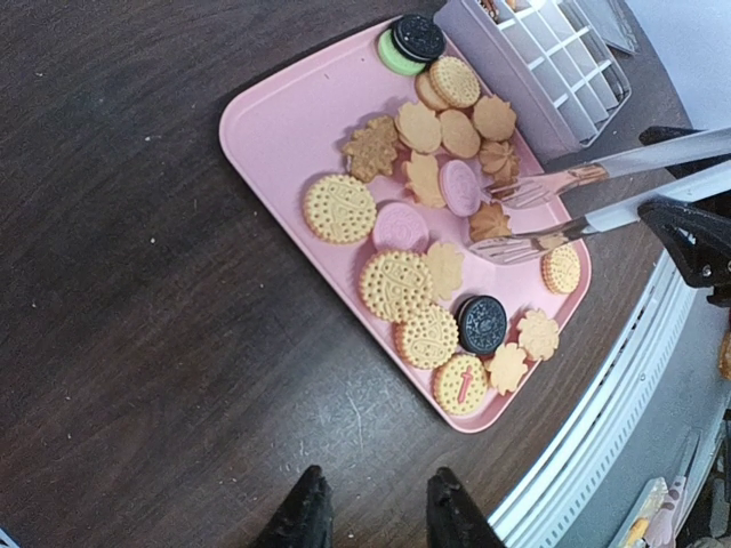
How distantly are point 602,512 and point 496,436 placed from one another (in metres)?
0.252

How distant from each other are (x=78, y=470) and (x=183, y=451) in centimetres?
7.9

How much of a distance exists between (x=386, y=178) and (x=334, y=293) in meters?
0.090

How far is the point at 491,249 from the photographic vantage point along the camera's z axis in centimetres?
27.8

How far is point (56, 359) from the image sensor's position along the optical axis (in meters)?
0.181

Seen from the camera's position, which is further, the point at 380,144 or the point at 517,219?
the point at 517,219

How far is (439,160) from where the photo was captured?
0.285m

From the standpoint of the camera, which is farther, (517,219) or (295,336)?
(517,219)

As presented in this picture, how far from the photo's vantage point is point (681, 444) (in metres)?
0.469

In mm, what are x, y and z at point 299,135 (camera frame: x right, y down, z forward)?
(-51, -103, 246)

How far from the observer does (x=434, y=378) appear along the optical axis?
27.9 cm

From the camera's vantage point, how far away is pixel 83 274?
0.191 meters

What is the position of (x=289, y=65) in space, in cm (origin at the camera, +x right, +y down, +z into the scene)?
(-6.3, -16.2, 24.7)

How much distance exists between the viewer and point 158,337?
0.686 feet

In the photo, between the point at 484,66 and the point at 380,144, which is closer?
the point at 380,144

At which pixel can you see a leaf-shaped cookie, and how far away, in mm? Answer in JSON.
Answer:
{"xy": [489, 223], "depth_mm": 291}

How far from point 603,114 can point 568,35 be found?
0.096 metres

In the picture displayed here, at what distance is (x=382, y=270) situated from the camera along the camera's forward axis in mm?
249
